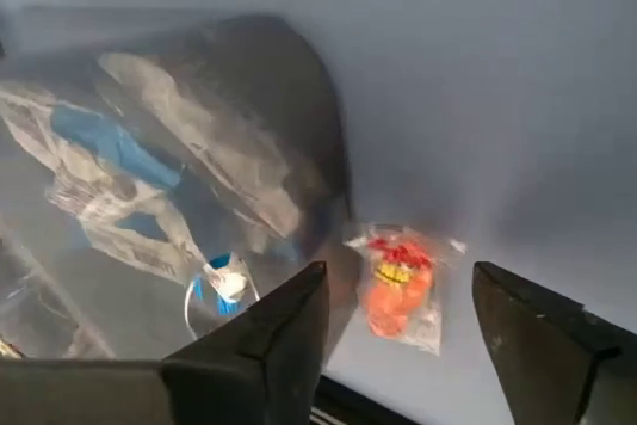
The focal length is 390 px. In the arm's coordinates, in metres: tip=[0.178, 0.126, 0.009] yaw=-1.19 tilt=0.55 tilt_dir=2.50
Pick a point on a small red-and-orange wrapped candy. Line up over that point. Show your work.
Small red-and-orange wrapped candy: at (399, 293)
Going straight down, the gripper lands at: (420, 260)
Error right in the picture ~ -0.005 m
Error up in the picture ~ -0.012 m
Picture right, in the arm's axes = (cos(yaw), sin(yaw)) = (cos(-1.19), sin(-1.19)) = (0.372, -0.928)
Picture up, in the arm's axes = (-sin(yaw), cos(yaw)) = (0.928, 0.372)
Move = error right * picture right + error up * picture up = -0.005 * (0.372, -0.928) + (-0.012) * (0.928, 0.372) = (-0.013, 0.000) m
Goal = tip + move = (0.178, 0.126) + (-0.013, 0.000) = (0.165, 0.126) m
Length of the move = sqrt((-0.013)**2 + 0.000**2) = 0.013 m
Lined up already (within 0.02 m)? 0.013 < 0.02, so yes
